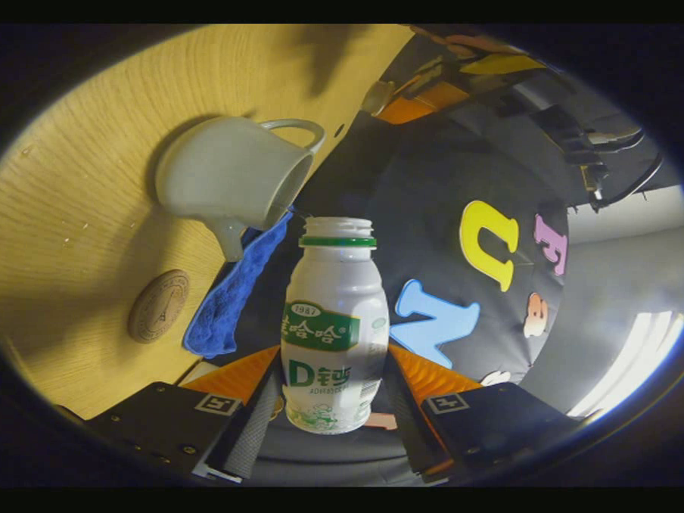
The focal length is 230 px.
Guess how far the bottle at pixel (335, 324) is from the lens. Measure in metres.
0.099 metres
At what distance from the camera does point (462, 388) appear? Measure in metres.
0.078 metres
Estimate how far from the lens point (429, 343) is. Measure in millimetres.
531 millimetres
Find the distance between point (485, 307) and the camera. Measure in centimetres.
55.8 centimetres
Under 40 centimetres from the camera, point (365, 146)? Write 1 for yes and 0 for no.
0
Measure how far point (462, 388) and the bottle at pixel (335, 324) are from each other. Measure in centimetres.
7.5 centimetres
